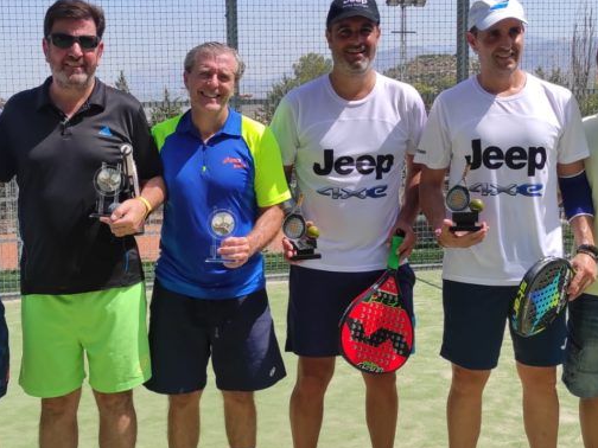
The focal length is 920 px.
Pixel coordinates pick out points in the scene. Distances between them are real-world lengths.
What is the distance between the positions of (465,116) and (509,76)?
238 mm

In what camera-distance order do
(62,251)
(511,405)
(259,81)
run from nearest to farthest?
(62,251) < (511,405) < (259,81)

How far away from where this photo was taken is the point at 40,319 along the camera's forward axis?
11.7 feet

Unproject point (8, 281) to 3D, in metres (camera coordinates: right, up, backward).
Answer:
(-2.85, -0.56, -9.00)

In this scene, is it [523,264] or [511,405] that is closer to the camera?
[523,264]

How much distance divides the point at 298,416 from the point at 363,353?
0.46 metres

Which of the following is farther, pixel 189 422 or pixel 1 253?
pixel 1 253

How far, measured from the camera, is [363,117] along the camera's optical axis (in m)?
3.80

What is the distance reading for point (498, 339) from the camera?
3724 mm

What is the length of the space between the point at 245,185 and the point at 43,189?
78 centimetres

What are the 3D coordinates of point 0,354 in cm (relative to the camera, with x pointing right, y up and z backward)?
(-116, -51, -355)

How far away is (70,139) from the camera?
3.45 metres

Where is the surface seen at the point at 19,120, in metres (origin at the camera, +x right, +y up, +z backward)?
(-1.07, 0.40, -3.49)

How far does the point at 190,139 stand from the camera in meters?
3.70

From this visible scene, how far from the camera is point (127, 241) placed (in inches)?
143

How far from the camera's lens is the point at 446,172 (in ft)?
12.4

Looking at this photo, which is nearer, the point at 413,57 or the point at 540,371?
the point at 540,371

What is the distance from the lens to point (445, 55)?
918cm

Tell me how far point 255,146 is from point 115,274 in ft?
2.49

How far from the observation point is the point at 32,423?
17.3ft

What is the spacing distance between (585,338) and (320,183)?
4.12 feet

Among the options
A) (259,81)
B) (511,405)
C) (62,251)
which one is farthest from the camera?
(259,81)

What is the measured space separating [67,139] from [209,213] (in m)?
0.62
